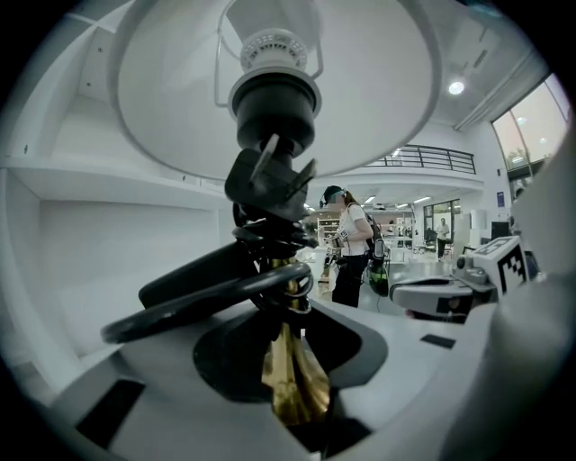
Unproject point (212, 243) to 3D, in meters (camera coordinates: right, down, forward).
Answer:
(-0.329, 0.054, 0.542)

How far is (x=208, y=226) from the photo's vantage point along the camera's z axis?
1.705 feet

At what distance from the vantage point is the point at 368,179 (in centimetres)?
325.3

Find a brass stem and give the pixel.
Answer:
(293, 384)

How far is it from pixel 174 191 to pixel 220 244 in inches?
13.64

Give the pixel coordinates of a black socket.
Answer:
[274,103]

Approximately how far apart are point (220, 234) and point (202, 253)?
0.119 m

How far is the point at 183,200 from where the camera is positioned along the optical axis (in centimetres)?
34.6

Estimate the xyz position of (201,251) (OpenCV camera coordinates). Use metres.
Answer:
(-0.349, 0.081, 0.483)

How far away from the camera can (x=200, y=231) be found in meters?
0.482

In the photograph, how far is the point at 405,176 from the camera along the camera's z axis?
2.964 m

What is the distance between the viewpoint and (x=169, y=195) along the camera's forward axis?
0.293 m

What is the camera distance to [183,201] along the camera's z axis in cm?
35.5

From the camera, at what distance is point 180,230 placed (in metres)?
0.401

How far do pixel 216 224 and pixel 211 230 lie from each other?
4.0cm
